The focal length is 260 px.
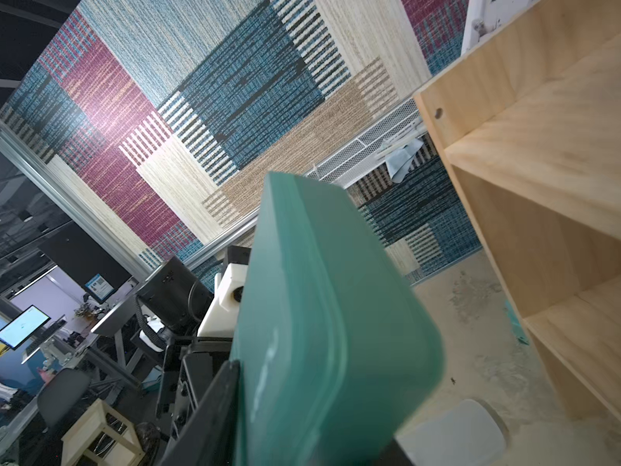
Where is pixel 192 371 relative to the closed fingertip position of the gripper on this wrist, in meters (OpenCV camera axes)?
(-0.083, 0.050, 0.099)

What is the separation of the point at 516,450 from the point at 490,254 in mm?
322

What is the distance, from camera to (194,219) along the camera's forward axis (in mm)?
685

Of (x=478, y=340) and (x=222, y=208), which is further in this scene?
(x=222, y=208)

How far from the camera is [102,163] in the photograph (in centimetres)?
60.7

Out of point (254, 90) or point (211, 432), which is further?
point (254, 90)

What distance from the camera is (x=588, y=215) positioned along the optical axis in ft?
0.428

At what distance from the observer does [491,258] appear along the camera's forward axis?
0.957ft

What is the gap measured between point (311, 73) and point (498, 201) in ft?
1.521

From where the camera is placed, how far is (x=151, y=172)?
2.054ft

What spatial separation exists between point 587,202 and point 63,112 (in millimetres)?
858

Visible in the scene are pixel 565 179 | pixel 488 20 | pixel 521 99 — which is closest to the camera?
pixel 565 179

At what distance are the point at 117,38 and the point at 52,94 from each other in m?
0.204

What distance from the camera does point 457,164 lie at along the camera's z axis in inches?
9.09

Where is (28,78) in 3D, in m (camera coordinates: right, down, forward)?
(-0.635, -0.324, 0.526)

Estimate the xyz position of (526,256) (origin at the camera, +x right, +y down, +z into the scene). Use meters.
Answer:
(0.217, 0.022, 0.288)

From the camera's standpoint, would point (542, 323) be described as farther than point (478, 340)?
No

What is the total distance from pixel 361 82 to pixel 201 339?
57.7cm

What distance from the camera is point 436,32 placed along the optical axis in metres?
0.561

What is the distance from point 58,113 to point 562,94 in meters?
0.863

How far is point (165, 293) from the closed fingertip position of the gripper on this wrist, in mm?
216

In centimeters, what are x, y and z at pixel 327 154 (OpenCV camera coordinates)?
(3.8, -17.9, 64.3)

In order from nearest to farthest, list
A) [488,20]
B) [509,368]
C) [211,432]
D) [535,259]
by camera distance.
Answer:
[211,432] → [535,259] → [488,20] → [509,368]

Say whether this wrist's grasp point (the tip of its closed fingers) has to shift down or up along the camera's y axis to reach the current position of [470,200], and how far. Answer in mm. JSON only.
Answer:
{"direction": "up", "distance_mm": 79}

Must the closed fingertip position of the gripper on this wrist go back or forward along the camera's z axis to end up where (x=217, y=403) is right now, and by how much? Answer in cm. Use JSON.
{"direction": "back", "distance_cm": 2.4}

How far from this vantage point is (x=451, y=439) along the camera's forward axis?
1.508 ft

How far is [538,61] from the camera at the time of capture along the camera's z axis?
0.215m
